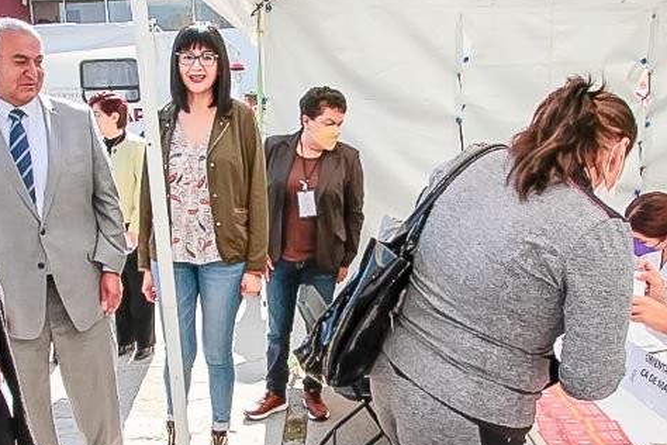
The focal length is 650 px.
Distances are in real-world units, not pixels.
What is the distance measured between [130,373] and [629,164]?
341 centimetres

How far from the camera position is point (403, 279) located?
1383 millimetres

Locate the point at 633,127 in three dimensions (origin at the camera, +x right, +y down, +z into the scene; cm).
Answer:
(60, -19, 130)

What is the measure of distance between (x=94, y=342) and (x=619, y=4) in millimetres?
3534

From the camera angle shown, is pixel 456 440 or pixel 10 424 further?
pixel 10 424

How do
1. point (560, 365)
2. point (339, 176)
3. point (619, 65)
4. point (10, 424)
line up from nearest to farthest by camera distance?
point (560, 365) < point (10, 424) < point (339, 176) < point (619, 65)

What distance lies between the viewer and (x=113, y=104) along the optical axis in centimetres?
415

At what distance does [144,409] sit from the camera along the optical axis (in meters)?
3.45

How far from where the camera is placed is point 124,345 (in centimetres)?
417

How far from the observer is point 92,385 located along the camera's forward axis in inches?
94.5

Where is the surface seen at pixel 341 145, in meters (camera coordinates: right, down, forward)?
(0.04, -0.37, 3.29)

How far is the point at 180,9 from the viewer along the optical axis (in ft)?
38.4

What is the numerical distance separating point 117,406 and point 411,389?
62.7 inches

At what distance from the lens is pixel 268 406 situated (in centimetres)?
332

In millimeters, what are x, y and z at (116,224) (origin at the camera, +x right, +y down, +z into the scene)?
(-756, 16, 2356)

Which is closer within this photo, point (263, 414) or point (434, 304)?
point (434, 304)

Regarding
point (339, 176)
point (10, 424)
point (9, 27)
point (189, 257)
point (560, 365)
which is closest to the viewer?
point (560, 365)

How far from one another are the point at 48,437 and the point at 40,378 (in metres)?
0.22

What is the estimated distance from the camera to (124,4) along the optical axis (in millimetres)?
13000

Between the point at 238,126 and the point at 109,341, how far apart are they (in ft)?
3.11

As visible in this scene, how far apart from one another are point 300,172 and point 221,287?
81 cm

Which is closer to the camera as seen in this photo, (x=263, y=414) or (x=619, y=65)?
(x=263, y=414)

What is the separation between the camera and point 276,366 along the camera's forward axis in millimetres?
3358
